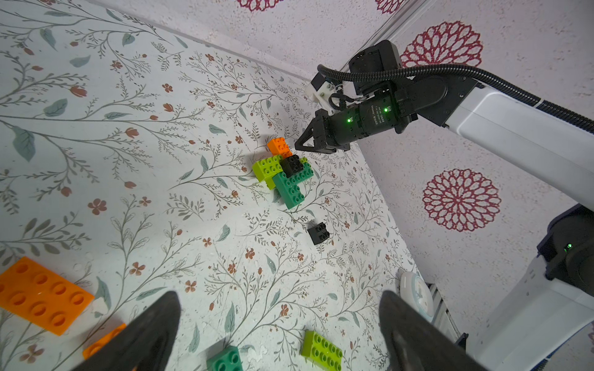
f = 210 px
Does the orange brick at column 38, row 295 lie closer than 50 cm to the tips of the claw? Yep
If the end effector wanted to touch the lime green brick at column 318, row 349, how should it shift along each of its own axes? 5.4 cm right, 25.5 cm down, 10.7 cm forward
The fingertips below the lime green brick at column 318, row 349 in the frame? Nope
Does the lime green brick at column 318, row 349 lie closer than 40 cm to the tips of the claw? Yep
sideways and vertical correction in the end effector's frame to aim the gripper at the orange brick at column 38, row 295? 20.5 cm left, 6.9 cm down
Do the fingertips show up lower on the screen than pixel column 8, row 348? Nope
